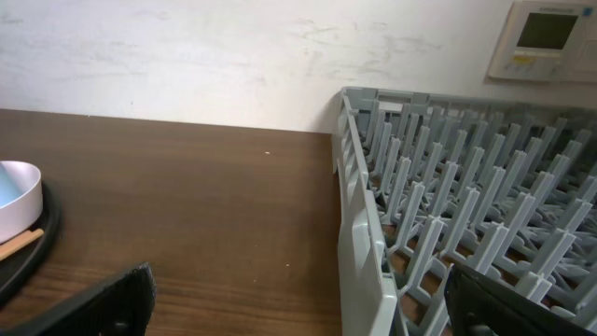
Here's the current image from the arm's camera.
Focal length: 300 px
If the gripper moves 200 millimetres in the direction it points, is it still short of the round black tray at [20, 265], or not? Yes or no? No
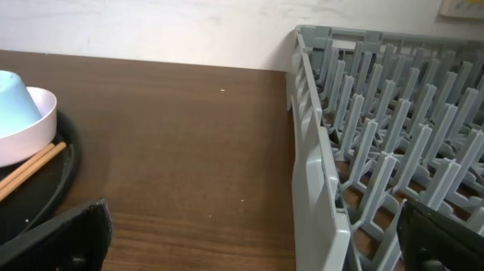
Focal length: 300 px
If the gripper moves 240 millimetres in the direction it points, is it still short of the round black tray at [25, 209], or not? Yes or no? No
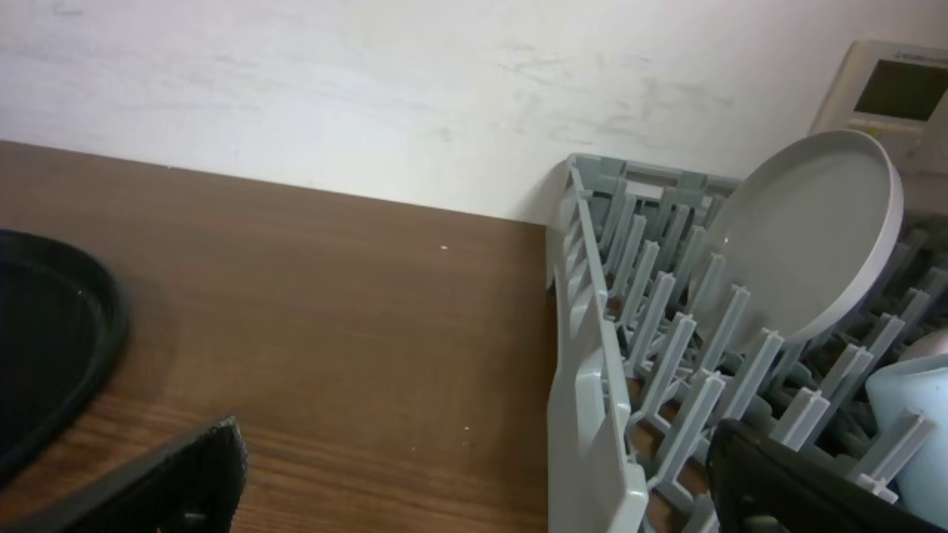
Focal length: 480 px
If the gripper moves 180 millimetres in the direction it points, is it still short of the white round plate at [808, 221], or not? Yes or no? Yes
